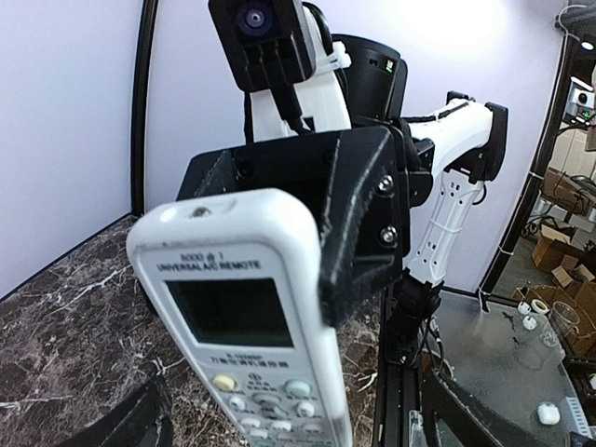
The distance from the camera to the point at (115,67) exceeds that to the point at (365,188) by 547 millimeters.
The front-to-back separation from the point at (197,264) back to the point at (97,245) is 607 millimeters.
The distance from the camera to the point at (556,292) is 1644 millimeters.
The point at (145,32) has a depth from the camera of 674 millimeters.
The point at (403,396) is at a depth of 453 millimeters.
